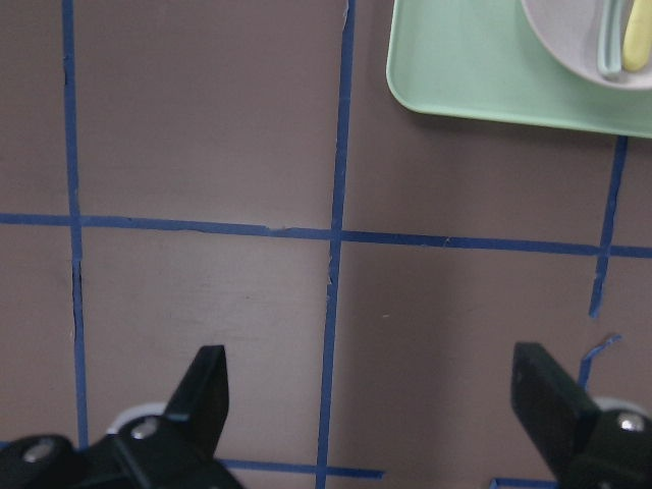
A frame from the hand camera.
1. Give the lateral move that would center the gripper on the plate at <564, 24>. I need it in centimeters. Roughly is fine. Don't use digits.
right seventeen centimetres
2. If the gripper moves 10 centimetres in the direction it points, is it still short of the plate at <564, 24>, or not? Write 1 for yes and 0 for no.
1
